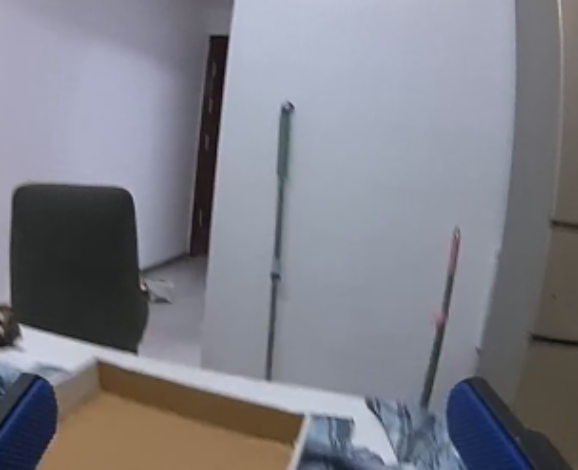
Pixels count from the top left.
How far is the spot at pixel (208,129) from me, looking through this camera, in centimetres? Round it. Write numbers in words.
four hundred thirty-two centimetres
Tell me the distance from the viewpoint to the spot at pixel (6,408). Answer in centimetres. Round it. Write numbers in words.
eight centimetres
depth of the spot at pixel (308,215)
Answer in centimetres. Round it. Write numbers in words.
one hundred forty-nine centimetres
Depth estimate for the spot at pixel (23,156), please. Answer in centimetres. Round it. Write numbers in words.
two hundred fourteen centimetres
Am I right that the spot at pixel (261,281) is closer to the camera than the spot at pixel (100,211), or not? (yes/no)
no
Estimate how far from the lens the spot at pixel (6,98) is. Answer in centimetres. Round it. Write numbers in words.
one hundred ninety-four centimetres
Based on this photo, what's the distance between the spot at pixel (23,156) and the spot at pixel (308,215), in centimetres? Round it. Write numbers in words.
one hundred sixty-four centimetres
